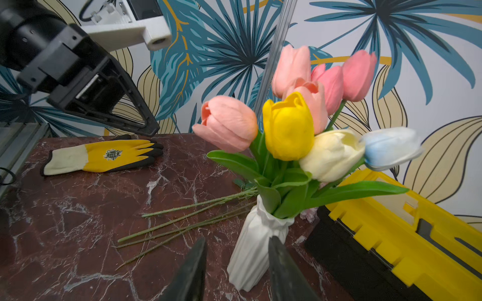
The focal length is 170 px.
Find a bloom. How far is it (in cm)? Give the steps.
Pixel: (228, 127)
Edges: (201, 108), (254, 138)
Size in the image = √((254 - 201)² + (138 - 108)²) = 61 px
Real size ≈ 4.0 cm
Depth = focal length × real size / size in the image = 170 × 4.0 / 61 = 11.1 cm
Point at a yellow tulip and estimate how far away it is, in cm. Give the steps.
Pixel: (287, 115)
Edges: (285, 99), (293, 160)
Size in the image = √((293 - 285)² + (160 - 99)²) = 62 px
Real size ≈ 3.9 cm
Depth = focal length × real size / size in the image = 170 × 3.9 / 62 = 10.7 cm
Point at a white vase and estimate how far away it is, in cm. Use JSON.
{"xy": [248, 265], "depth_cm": 24.9}
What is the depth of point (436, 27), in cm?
33.6
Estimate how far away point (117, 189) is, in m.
0.388
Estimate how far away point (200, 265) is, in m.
0.077
